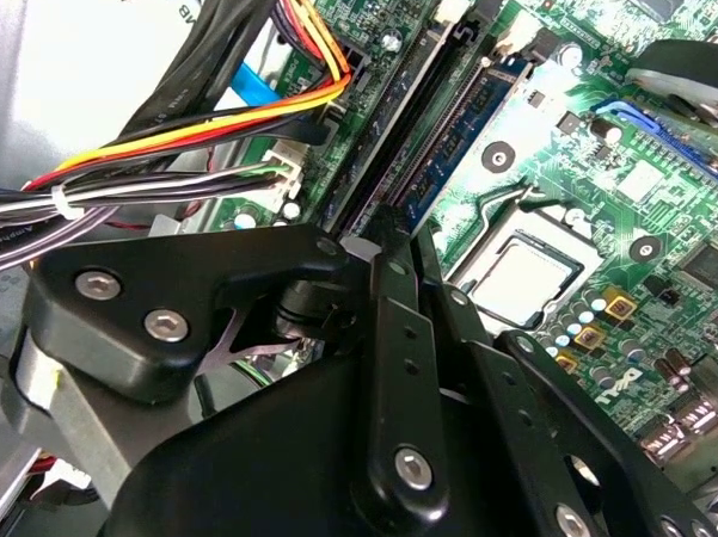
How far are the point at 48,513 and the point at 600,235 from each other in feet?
0.80

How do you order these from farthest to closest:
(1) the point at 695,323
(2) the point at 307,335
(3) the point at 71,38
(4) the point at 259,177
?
(1) the point at 695,323, (3) the point at 71,38, (4) the point at 259,177, (2) the point at 307,335

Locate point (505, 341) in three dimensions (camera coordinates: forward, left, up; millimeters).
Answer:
(123, -38, -19)

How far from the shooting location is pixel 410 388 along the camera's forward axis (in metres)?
0.08

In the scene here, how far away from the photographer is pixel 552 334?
20.6 centimetres

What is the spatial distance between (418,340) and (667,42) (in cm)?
10.4

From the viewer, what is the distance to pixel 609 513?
0.09 m

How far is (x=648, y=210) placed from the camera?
18.1cm

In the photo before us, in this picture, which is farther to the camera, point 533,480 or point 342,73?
point 342,73

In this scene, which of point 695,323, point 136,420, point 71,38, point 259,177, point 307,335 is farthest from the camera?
point 695,323

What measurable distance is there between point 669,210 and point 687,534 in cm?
13.9

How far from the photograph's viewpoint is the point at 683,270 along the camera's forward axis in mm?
192

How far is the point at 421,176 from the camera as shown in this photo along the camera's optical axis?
167 millimetres

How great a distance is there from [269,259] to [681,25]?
150mm

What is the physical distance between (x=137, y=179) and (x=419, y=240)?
0.09m

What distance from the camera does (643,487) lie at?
0.09 metres

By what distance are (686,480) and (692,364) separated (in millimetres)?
56

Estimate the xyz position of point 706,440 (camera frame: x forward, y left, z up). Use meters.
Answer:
(0.229, -0.171, -0.085)

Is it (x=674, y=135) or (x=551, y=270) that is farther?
(x=551, y=270)

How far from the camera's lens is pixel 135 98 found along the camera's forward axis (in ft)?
0.58

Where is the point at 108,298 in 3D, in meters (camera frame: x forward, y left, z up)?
(0.074, 0.039, -0.005)

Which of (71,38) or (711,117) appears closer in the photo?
(711,117)

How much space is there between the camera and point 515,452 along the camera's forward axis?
76 millimetres
